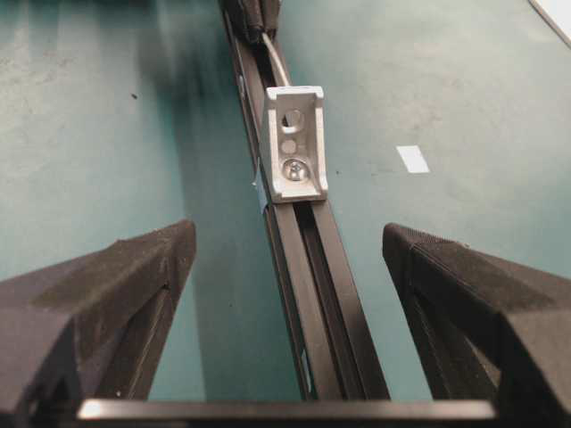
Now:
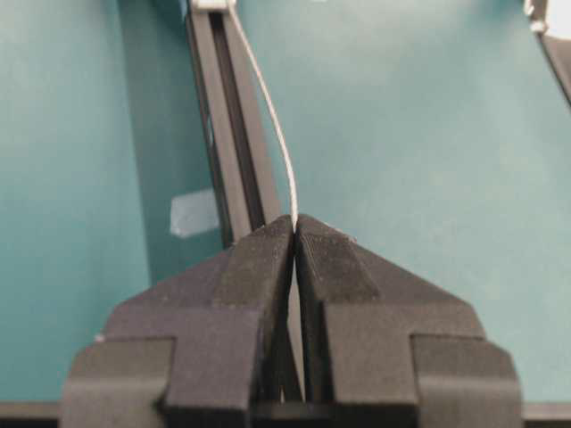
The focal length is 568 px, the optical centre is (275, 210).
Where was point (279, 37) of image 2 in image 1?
[377, 222]
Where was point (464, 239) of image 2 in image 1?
out of view
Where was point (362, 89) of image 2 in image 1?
hidden
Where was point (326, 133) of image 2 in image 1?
hidden
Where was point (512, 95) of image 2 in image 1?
out of view
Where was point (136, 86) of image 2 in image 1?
[207, 300]
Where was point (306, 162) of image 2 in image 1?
hidden
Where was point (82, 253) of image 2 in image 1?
out of view
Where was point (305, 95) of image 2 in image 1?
hidden
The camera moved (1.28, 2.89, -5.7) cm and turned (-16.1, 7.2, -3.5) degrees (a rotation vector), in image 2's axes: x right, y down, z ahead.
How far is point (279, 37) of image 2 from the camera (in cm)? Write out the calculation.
Same point in image 1: (377, 222)
Lens distortion: small
Corrected for the turn = (377, 222) rotated by (16.1, -7.2, 3.5) degrees = (310, 64)
Disparity in x = 310 - 279 = 31 px
Pixels from centre = 310 - 275 = 35 px
Depth = (focal length · move right - pixels from centre · move ahead) / disparity = (568 · 1.28 - 35 · (-5.7)) / 31 = (727.04 - (-199.5)) / 31 = 926.54 / 31 = 29.9 cm
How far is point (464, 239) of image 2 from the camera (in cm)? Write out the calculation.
Same point in image 1: out of view, so can't triangulate
Estimated depth ≈ 26.5 cm
